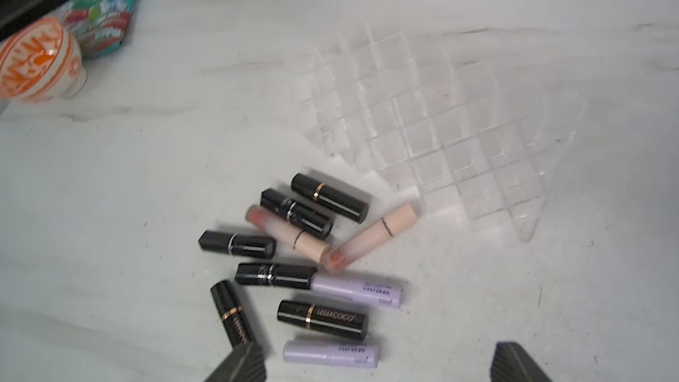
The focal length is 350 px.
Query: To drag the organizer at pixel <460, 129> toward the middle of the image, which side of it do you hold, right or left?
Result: Left
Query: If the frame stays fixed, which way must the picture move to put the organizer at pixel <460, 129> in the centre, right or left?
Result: Left
